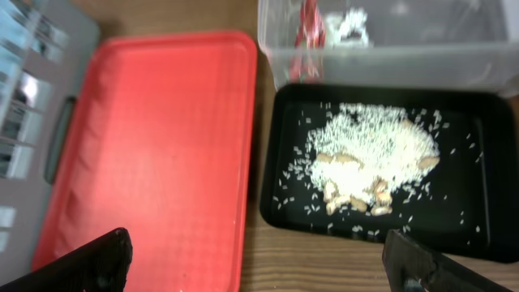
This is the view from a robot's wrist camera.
Left or right of the gripper: the black tray at (478,183)?
(A) right (B) left

(A) right

What forward advance puts the fingertips level with the black tray at (478,183)?
(A) 0.326m (B) 0.111m (C) 0.191m (D) 0.559m

(C) 0.191m

